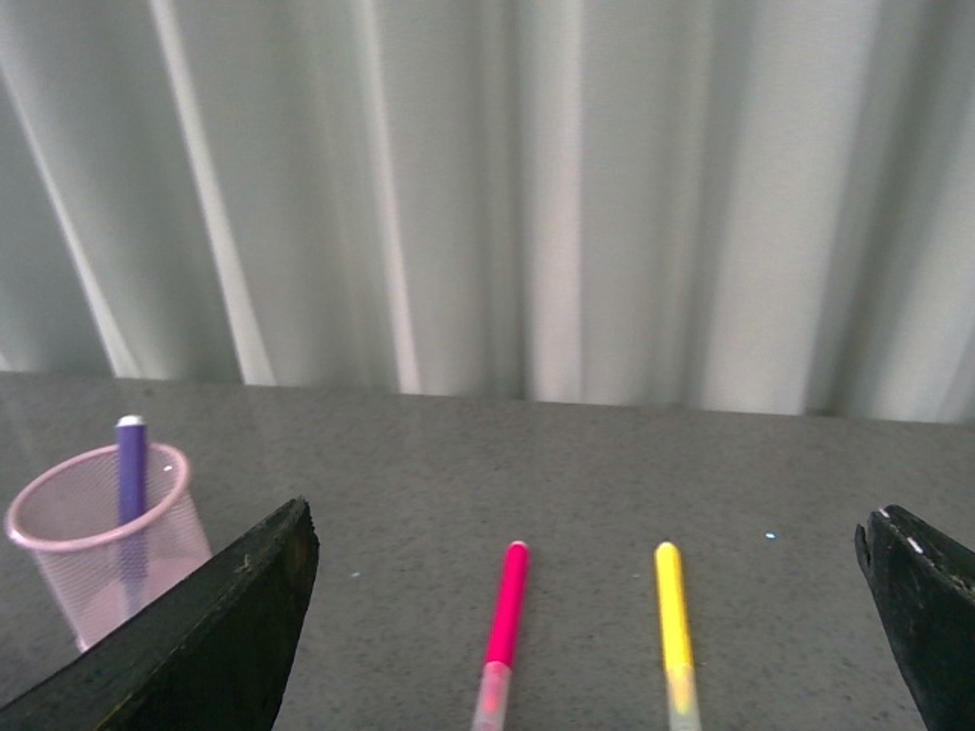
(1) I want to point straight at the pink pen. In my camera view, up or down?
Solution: Down
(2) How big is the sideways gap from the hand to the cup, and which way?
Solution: Left by 0.216 m
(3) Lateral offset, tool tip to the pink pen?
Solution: Left by 0.022 m
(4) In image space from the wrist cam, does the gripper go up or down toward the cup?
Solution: Down
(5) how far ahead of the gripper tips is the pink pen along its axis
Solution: 0.213 m
